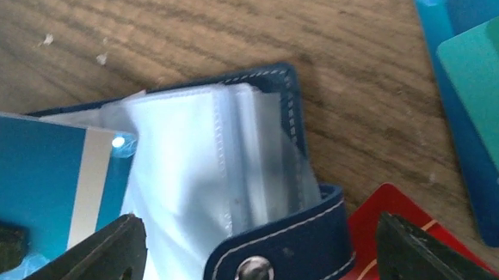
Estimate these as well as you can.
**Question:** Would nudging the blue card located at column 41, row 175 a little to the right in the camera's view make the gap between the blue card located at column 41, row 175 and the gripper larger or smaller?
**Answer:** smaller

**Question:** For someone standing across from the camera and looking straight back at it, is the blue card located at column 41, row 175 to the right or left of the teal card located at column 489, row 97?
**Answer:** right

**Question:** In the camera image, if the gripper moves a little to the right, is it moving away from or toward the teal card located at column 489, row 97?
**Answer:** toward

